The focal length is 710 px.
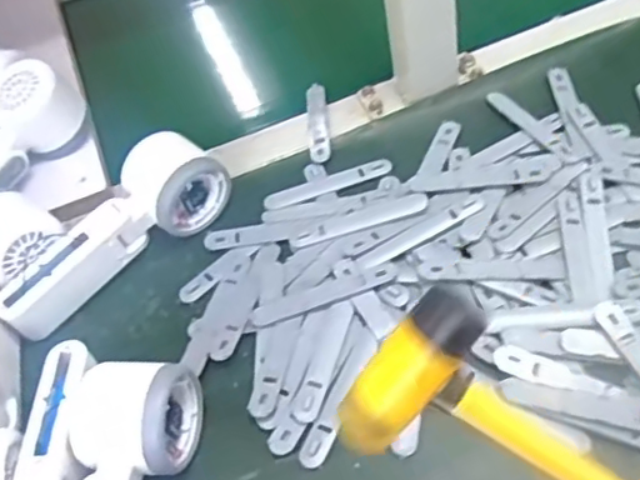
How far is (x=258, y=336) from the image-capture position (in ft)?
1.441

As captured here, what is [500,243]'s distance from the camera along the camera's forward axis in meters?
0.443

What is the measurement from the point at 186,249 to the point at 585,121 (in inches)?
11.64

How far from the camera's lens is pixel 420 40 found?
510 mm

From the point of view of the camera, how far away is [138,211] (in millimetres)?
485

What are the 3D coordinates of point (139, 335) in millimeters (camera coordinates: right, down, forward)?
(-117, 62, 467)

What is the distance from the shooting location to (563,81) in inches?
20.99

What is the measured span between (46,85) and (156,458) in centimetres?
30.1

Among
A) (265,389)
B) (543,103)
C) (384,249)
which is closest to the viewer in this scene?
(265,389)

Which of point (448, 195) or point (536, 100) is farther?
point (536, 100)

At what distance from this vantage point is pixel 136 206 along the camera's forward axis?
0.485 m

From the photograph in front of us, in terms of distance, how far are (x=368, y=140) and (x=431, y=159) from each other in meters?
0.054

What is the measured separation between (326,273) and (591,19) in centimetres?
35.4

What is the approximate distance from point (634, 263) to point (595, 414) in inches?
4.26

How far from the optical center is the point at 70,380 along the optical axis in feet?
1.338

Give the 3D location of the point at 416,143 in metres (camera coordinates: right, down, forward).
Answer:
(0.072, -0.072, 0.522)

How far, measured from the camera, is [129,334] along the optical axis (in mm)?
468

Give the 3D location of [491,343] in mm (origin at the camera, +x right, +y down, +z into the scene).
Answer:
(101, 60, 413)

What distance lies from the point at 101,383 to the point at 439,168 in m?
0.263

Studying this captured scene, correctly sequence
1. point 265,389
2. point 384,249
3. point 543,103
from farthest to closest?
point 543,103
point 384,249
point 265,389

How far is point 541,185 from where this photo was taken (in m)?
0.472

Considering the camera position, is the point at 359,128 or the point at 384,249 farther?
the point at 359,128

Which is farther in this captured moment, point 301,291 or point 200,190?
point 200,190
